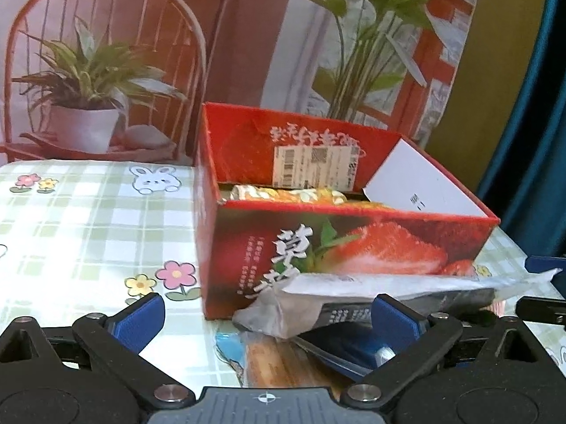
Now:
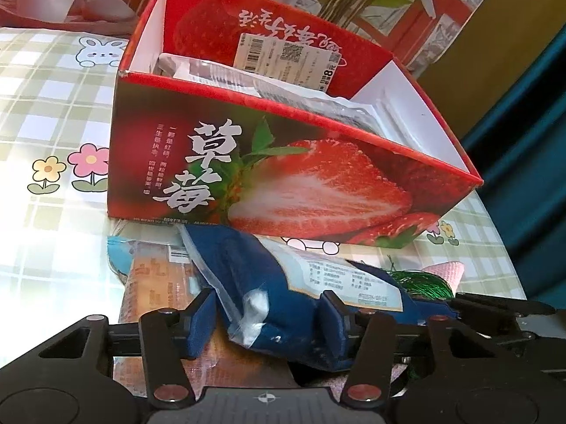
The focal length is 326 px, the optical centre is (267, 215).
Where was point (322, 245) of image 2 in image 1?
hidden
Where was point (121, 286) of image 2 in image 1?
[232, 371]
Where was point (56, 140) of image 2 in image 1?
[140, 261]
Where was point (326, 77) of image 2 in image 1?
[352, 169]
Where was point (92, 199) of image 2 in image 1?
[187, 306]
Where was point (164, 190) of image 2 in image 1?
[254, 289]
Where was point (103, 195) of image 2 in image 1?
[196, 301]
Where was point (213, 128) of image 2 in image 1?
[291, 232]
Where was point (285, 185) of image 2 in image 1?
[348, 266]
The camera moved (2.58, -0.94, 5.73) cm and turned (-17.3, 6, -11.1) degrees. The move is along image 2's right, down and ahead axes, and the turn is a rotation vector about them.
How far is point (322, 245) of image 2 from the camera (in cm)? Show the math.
Match in image 1: hidden, so can't triangulate
Estimated depth ≈ 29.0 cm
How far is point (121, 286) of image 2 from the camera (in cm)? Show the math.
Match in image 1: (232, 371)
Lens distortion: too large to triangulate
Estimated depth ≈ 19.8 cm
